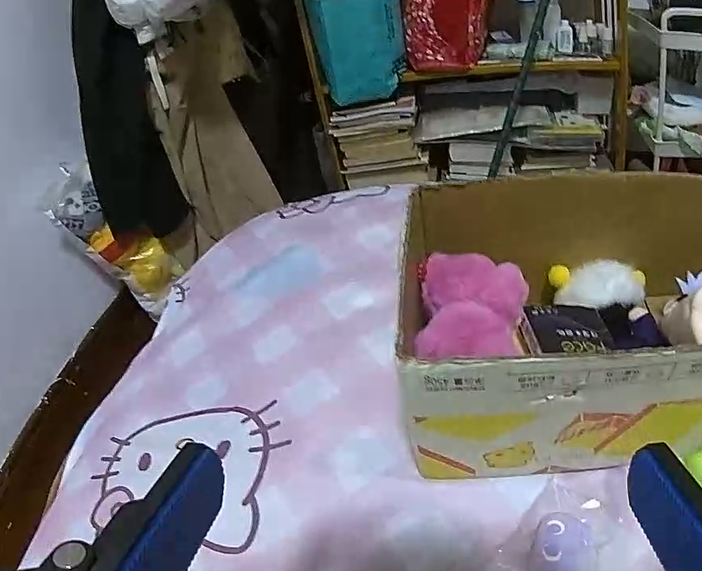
Nearer to camera: the spot at [313, 440], or the spot at [412, 112]? The spot at [313, 440].
Next, the distance between the spot at [313, 440] and the spot at [441, 10]. (Unit: cm) A rough figure will do. It's about 91 cm.
What's the depth of the spot at [681, 139] in this frame? (Unit: cm) A rough figure will do. It's 79 cm away.
